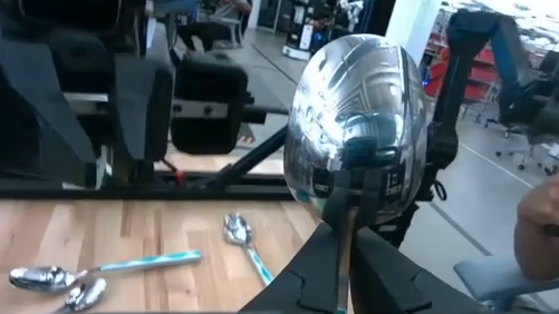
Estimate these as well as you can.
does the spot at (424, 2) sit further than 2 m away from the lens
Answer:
yep
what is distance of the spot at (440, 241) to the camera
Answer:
around 2.212 m
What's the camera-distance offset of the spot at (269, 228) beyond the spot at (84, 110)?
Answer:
around 0.398 m
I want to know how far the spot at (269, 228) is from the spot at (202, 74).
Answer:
around 0.406 m
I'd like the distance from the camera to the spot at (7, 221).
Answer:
around 0.491 m
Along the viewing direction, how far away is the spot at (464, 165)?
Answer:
around 3.709 m
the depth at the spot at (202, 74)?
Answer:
around 0.224 m
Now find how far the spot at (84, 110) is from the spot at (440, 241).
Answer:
around 2.381 m
